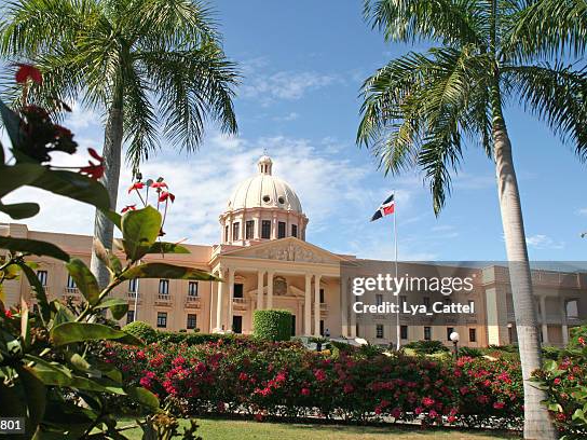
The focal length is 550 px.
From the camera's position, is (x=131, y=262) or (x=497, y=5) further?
(x=497, y=5)

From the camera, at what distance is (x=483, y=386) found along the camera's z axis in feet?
30.4

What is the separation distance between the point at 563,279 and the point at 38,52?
13.8 meters

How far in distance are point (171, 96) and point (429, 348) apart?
2643cm

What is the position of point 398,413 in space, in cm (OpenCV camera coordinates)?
(168, 309, 885)

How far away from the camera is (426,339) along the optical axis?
44.1 metres

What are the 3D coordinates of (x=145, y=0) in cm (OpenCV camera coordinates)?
(-231, -341, 853)

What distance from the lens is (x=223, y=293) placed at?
46000 mm

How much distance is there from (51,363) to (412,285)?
14.4 meters

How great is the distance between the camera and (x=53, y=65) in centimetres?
866

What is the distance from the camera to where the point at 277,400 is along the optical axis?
911cm

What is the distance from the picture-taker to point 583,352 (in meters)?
3.80

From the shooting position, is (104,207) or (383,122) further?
(383,122)

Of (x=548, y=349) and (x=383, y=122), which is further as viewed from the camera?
(x=548, y=349)

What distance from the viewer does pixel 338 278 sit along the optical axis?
49.6m

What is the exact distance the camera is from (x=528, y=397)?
7.72 meters

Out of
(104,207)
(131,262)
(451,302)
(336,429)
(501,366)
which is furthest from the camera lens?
(451,302)

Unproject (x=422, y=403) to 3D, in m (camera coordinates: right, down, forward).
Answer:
(2.08, 2.98, 8.98)

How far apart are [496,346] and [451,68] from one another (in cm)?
2618

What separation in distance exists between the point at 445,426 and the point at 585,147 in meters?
5.15

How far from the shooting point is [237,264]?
1796 inches

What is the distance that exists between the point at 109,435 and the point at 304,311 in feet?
156

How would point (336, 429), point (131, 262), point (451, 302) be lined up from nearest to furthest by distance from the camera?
point (131, 262) < point (336, 429) < point (451, 302)
